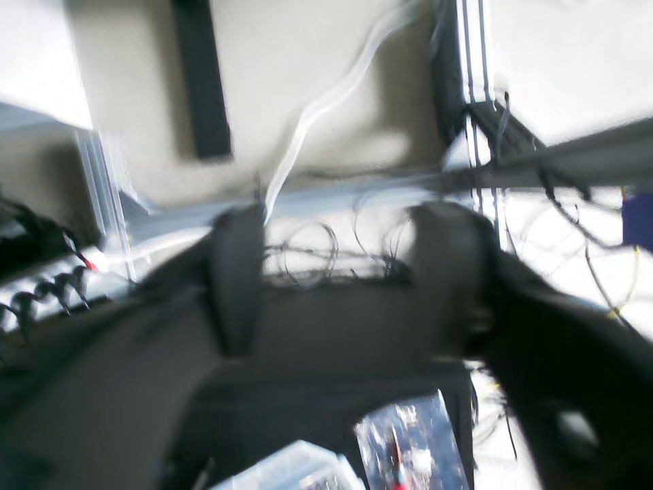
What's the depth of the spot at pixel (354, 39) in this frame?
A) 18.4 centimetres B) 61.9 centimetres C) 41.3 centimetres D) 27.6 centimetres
B)
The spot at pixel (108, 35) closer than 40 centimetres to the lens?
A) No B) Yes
A)
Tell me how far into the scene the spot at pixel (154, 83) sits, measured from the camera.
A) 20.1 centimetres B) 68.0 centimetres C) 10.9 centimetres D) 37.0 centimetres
B)
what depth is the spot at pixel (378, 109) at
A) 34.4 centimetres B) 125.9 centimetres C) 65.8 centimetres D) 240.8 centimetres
C)
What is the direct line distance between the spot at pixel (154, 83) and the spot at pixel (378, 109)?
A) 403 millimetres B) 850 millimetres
A)
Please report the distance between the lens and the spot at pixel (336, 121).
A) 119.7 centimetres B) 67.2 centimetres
B)
